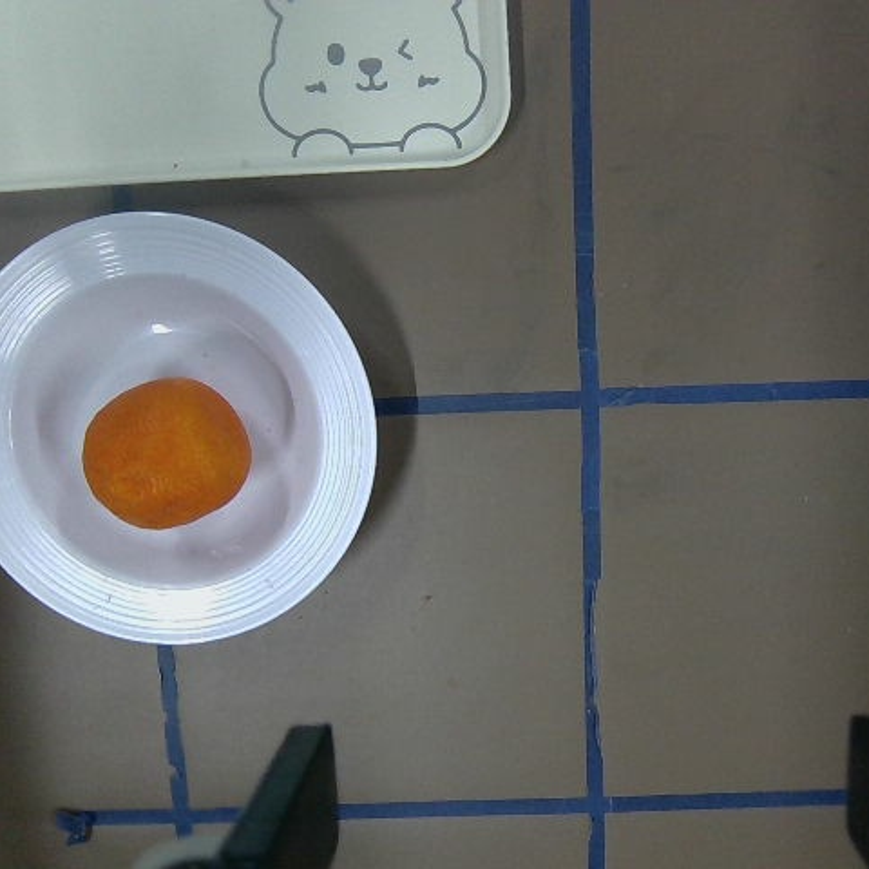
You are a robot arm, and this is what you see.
Q: To get the orange at (x=167, y=444) out of the picture by the shortest sideways route, do I slide it left or right?
A: left
B: right
A: A
Q: Were the orange at (x=167, y=444) moved across to the gripper's other side, would it appear right of the gripper in the image?
A: yes
B: no
A: A
Q: Would a gripper entering from the left border of the photo reach the plate at (x=118, y=303) sooner than one entering from the right border?
A: no
B: yes
A: B
